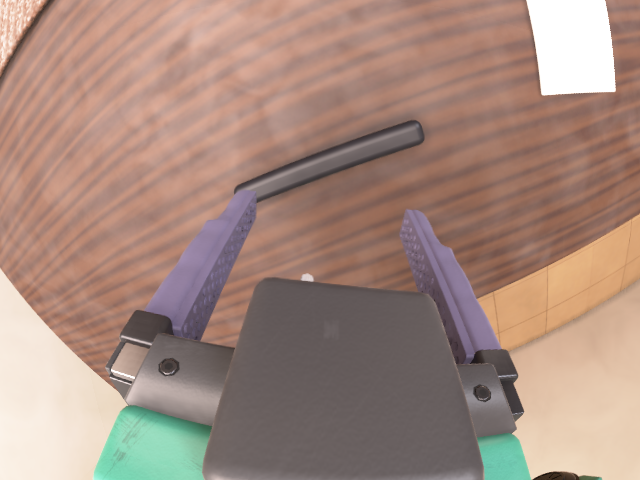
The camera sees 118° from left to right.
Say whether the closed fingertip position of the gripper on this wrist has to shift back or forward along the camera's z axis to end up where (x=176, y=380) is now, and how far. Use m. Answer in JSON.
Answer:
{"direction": "back", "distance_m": 0.115}

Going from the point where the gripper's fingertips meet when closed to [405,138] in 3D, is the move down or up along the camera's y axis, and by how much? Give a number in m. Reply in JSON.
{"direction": "up", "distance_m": 0.051}

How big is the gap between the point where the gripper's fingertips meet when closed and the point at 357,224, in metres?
0.07

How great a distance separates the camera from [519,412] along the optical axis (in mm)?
61

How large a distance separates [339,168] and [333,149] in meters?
0.01

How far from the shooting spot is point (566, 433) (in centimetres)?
91.6

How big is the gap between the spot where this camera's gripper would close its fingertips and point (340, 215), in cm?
6.5

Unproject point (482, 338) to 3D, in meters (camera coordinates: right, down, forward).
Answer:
(0.050, 0.031, 0.084)

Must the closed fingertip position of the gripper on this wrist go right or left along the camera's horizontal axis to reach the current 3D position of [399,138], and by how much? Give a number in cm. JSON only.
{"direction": "right", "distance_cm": 4.6}

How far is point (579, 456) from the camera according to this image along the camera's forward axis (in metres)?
0.79

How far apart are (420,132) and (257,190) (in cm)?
11.7

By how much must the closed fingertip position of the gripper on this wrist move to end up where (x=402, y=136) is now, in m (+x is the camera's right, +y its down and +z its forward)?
(0.048, -0.052, 0.019)

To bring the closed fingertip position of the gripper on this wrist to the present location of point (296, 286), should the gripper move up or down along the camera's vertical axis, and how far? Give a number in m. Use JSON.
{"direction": "down", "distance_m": 0.022}

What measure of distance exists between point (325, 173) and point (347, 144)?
0.080 ft

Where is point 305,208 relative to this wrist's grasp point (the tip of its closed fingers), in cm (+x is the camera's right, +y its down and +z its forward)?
(-1.6, -0.9, 6.2)

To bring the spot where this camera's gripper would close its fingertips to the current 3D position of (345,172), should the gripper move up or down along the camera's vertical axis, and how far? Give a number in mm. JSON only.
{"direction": "up", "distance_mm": 33}

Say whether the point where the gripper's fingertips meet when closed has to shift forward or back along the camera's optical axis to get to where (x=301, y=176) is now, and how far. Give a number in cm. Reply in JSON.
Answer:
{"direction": "forward", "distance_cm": 3.7}

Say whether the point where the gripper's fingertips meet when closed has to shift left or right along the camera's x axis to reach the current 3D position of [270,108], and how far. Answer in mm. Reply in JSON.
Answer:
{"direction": "left", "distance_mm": 39}

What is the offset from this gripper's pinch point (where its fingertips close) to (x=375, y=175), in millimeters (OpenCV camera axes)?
(34, -31, 47)

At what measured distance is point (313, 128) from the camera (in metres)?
0.20
